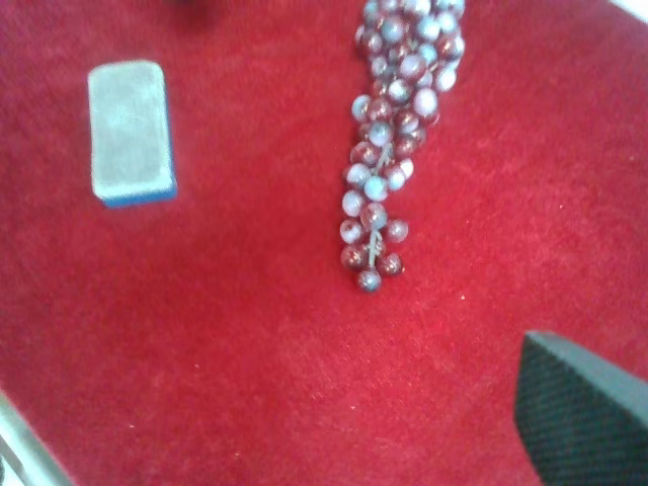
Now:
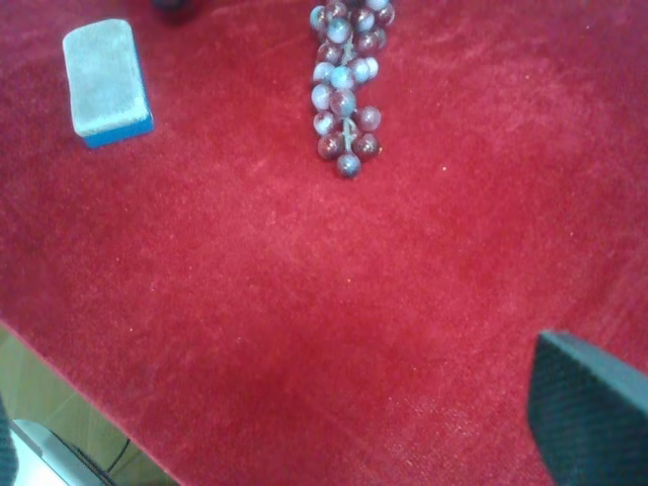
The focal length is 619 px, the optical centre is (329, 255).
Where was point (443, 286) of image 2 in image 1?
[444, 430]
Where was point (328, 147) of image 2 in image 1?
[352, 259]
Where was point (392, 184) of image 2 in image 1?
[409, 306]
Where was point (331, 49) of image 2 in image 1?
[369, 149]
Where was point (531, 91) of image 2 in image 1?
[562, 224]
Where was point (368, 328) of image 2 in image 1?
[364, 465]
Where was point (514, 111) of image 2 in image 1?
[542, 244]
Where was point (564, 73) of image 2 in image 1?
[598, 209]
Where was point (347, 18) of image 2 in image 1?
[391, 122]
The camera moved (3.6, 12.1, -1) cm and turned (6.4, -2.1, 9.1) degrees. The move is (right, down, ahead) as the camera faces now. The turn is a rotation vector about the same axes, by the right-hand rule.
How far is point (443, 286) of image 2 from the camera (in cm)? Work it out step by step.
Match in image 1: (444, 430)
Lens distortion: small
With the camera's turn undone = (444, 430) rotated by (-6.4, 2.1, -9.1) degrees = (506, 485)
Shift in y = 485 - 286 = 199 px
Pixels from centre = 485 - 255 = 230 px
Depth = (focal length * move down - pixels from centre * move ahead) / shift = (619 * 12.1 - 230 * (-1)) / 199 = (7489.9 - (-230)) / 199 = 7719.9 / 199 = 38.8 cm
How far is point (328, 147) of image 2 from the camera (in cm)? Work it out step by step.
Match in image 1: (352, 259)
Lens distortion: small
With the camera's turn undone = (352, 259) rotated by (-6.4, 2.1, -9.1) degrees = (381, 323)
Shift in y = 323 - 147 = 176 px
Pixels from centre = 323 - 255 = 68 px
Depth = (focal length * move down - pixels from centre * move ahead) / shift = (619 * 12.1 - 68 * (-1)) / 176 = (7489.9 - (-68)) / 176 = 7557.9 / 176 = 42.9 cm
